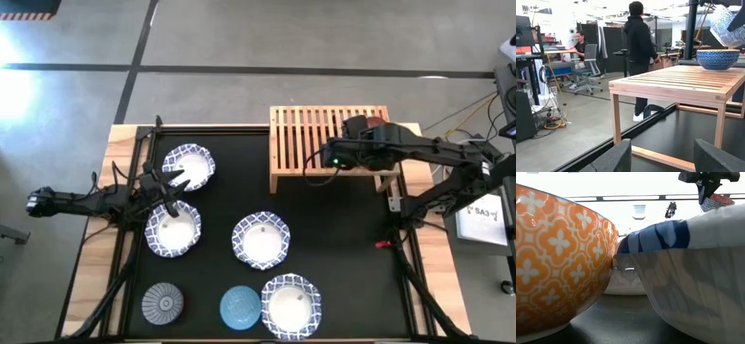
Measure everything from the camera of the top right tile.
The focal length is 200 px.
> Planning a pinch grasp: is the blue-patterned bowl at 717,58 narrower than the 0.03 m finger gap? (Y/N)
N
> How long do you think the blue-patterned bowl at 717,58 is?
It's about 0.109 m long.
